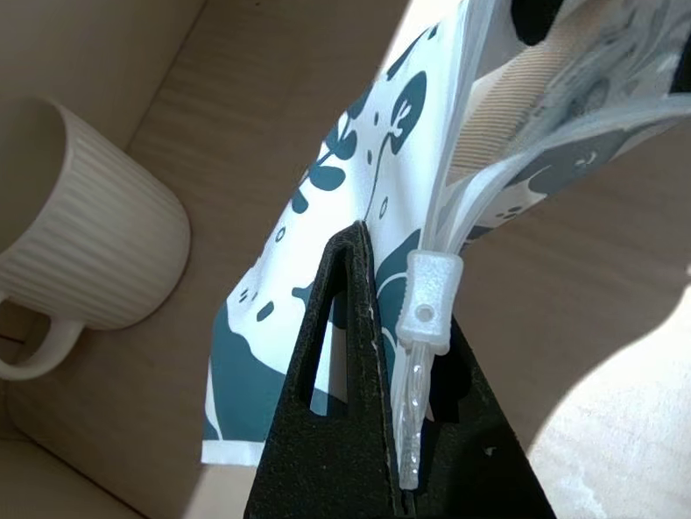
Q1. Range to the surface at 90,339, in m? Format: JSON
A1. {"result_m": 0.312}

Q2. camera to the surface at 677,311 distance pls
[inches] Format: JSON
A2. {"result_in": 8.7}

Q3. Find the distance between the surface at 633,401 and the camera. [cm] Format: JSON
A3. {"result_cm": 21.4}

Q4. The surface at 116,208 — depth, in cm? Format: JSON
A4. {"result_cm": 25.3}

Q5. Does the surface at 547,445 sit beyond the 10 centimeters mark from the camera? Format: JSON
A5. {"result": true}

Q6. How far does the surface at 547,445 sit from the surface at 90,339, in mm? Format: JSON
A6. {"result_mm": 241}

